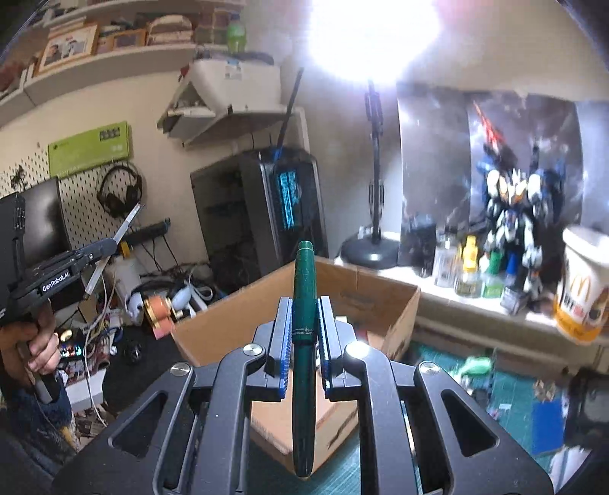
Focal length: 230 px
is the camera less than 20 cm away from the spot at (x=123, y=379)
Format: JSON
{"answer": false}
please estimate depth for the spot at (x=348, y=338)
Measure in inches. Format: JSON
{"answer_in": 3.6}
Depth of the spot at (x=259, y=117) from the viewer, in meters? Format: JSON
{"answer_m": 0.596}
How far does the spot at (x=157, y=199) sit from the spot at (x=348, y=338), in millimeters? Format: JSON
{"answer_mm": 994}
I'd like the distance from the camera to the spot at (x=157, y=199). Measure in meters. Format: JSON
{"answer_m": 0.830}
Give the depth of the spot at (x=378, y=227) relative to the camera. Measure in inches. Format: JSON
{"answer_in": 19.9}
